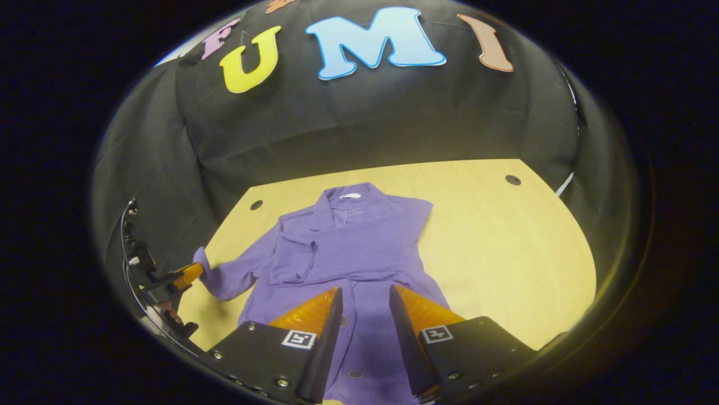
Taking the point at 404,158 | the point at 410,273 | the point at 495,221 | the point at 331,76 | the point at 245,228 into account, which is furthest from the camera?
the point at 404,158

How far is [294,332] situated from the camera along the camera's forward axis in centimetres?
6.7

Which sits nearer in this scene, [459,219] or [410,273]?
[410,273]

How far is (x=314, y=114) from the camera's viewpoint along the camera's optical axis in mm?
480

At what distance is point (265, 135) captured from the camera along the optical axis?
543 millimetres

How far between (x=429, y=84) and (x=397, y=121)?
0.553ft

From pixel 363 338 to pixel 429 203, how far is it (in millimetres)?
324

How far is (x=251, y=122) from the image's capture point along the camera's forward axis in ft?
1.62

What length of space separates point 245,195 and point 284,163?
0.24m

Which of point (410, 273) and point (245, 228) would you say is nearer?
point (410, 273)

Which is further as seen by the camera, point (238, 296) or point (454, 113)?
point (454, 113)

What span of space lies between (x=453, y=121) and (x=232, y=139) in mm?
781

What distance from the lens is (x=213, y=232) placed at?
0.78 metres

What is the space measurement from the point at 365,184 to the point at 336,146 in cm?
19.9

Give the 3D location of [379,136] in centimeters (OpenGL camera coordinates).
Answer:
(5.9, 24.6, -51.9)

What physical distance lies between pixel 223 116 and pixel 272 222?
0.52 meters

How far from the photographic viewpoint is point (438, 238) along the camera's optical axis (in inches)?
12.99

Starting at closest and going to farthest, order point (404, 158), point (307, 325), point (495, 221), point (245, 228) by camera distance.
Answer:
point (307, 325) < point (495, 221) < point (245, 228) < point (404, 158)

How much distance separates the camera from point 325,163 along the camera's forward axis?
61.4 cm

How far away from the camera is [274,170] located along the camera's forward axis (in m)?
0.65

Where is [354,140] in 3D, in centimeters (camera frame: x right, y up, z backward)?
(-2.0, 24.0, -53.8)

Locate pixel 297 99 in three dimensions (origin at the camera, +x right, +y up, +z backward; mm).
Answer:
(-196, 377, -444)

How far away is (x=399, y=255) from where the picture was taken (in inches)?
11.48
